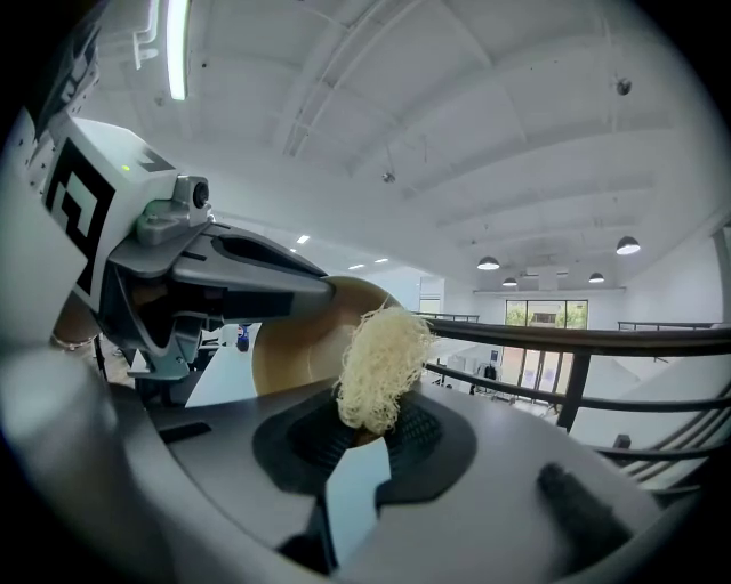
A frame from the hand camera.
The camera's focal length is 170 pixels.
The segment joining the surface at <292, 171> and the surface at <313, 197> has a length of 0.6 m.
The distance between the lens and the surface at <292, 171> is 2.5 m.
The depth of the surface at <241, 191> is 2.1 m.
